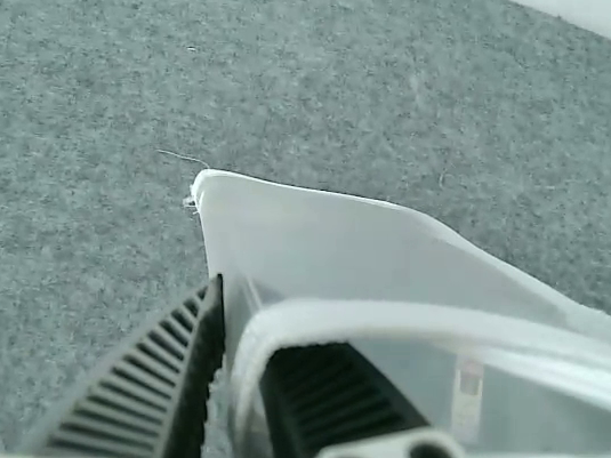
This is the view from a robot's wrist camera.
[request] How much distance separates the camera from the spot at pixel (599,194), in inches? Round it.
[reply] 16
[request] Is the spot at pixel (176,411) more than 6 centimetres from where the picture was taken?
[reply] yes
